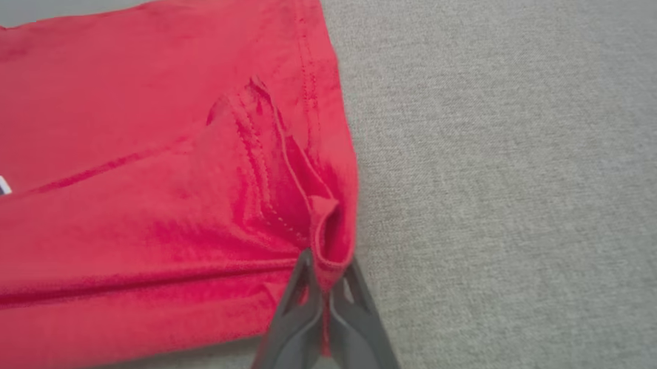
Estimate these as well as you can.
[request] how far is pixel (174, 33) from pixel (337, 55) in real life
Round it.
[reply] About 0.09 meters.
[request] What's the range from the camera to pixel (480, 197)? Round it.
[reply] About 0.13 meters.
[request] what is distance of pixel (337, 55) to the camera
Round it.
[reply] About 0.19 meters.
